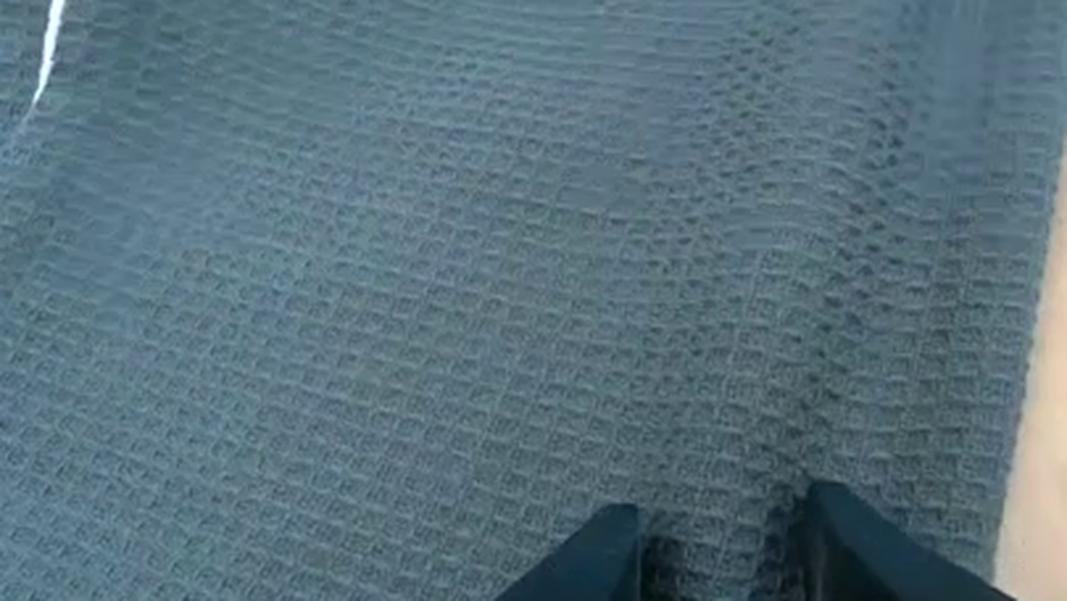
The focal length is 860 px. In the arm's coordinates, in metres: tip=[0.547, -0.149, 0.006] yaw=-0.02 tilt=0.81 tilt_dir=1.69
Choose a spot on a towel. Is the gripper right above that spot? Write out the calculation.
Towel: at (720, 507)
Going straight down, the gripper lands at: (731, 544)
Error right in the image ≈ -0.001 m
Error up in the image ≈ 0.004 m
Image right, in the arm's axes = (cos(yaw), sin(yaw)) = (cos(-0.02), sin(-0.02)) = (1.000, -0.020)
Image up, in the arm's axes = (-sin(yaw), cos(yaw)) = (0.020, 1.000)
Move = error right × image right + error up × image up = -0.001 × (1.000, -0.020) + 0.004 × (0.020, 1.000) = (-0.001, 0.004) m
Goal = tip + move = (0.547, -0.149) + (-0.001, 0.004) = (0.546, -0.145) m
Length of the move = √((-0.001)² + 0.004²) = 0.004 m
Lined up (within 0.02 m)? 0.004 < 0.02, so yes
